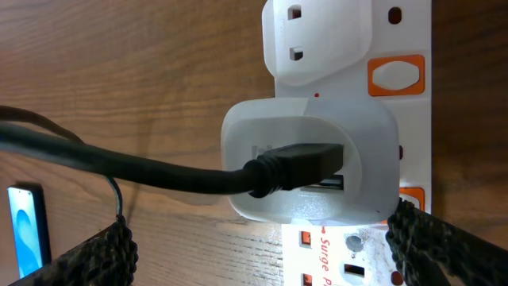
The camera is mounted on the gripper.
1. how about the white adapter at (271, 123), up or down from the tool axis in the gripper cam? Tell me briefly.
Up.
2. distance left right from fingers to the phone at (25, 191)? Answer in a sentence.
I'd say 27.0 cm left.
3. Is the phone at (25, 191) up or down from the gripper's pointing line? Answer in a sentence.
To aim directly at the phone at (25, 191), the end effector must shift, in its own frame, down.
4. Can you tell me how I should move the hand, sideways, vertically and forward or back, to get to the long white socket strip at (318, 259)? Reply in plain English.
To get to the long white socket strip at (318, 259): 3.2 cm right, 3.1 cm down and 1.7 cm forward.
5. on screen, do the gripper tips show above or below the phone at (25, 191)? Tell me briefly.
In the image, the gripper tips are below the phone at (25, 191).
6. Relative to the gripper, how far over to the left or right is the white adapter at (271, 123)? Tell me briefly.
Looks like 0.7 cm right.
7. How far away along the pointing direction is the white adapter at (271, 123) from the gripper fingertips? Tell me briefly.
1.7 cm ahead.
